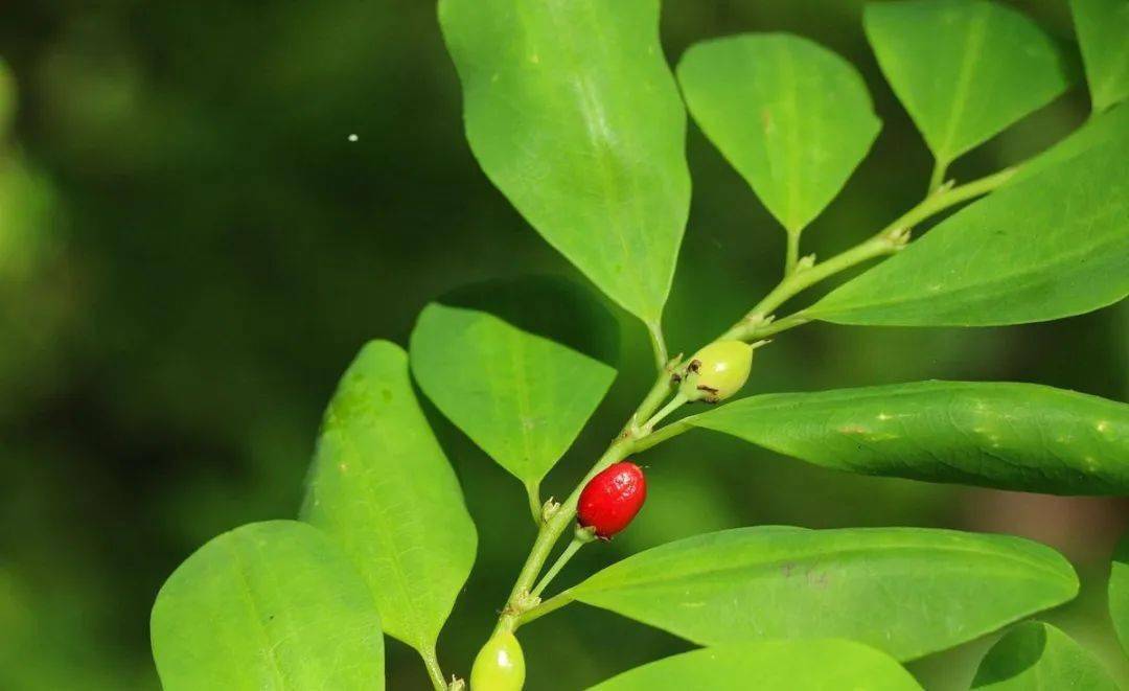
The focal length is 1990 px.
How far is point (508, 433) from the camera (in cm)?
22.7
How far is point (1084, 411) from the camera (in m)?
0.197
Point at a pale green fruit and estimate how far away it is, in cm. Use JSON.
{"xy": [717, 371], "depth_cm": 22.2}
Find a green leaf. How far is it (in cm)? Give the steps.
Position in the image: (836, 586)
Edge pixels: (566, 595), (1076, 586)
Size in the image = √((1076 - 566)² + (595 - 586)²) = 510 px
Actual size ≈ 4.9 cm
Distance from the camera = focal length × actual size / size in the image = 1990 × 4.9 / 510 = 19.1 cm
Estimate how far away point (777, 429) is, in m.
0.208
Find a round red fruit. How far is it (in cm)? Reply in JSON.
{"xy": [612, 499], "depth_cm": 21.3}
